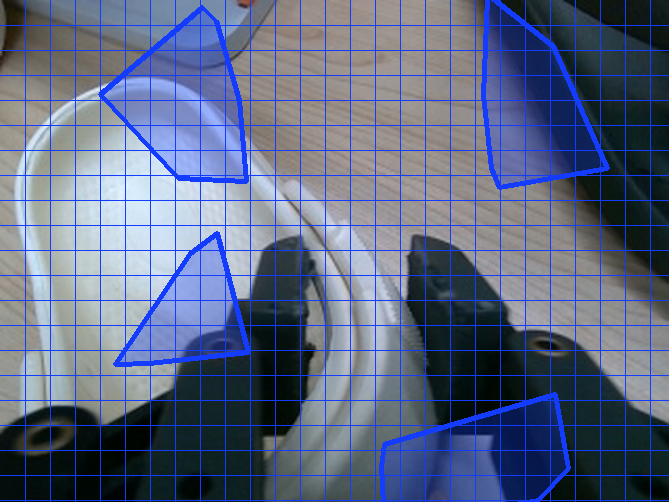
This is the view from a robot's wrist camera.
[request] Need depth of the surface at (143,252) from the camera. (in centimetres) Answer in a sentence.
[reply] In camera coordinates, the surface at (143,252) has a depth of 16 cm.
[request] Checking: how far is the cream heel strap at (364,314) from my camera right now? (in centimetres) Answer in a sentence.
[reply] Looking through the camera, the cream heel strap at (364,314) is about 9 cm away.
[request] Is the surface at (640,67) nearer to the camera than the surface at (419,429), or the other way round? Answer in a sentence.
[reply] Comparing the surface at (419,429) and the surface at (640,67), the smaller distance from the camera belongs to the surface at (419,429).
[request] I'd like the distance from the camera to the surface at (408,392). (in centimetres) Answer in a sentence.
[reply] The surface at (408,392) has a depth from the camera of 9 cm.
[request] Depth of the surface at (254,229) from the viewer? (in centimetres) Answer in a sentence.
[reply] The camera is separated from the surface at (254,229) by 14 cm.
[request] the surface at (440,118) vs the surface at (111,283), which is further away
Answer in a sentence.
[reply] Between the surface at (111,283) and the surface at (440,118), the one that lies farther from the camera is the surface at (440,118).
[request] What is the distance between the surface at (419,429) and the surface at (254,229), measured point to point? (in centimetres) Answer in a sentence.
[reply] From the surface at (419,429) to the surface at (254,229) it is 8 cm.
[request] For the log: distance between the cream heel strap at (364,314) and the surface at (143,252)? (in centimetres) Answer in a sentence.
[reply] distance from the cream heel strap at (364,314) to the surface at (143,252) is roughly 10 cm
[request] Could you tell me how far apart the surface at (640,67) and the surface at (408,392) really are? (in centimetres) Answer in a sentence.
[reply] The distance separating the surface at (640,67) and the surface at (408,392) is roughly 16 cm.
